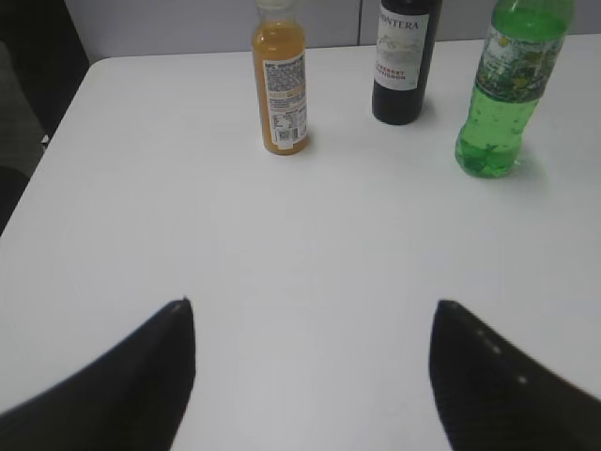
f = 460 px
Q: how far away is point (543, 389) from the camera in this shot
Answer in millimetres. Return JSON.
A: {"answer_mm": 78}
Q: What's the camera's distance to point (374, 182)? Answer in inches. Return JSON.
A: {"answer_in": 19.8}
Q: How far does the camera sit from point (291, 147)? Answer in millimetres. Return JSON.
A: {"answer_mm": 529}
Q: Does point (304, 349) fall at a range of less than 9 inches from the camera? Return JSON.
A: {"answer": false}
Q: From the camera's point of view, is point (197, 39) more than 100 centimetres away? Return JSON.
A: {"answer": false}
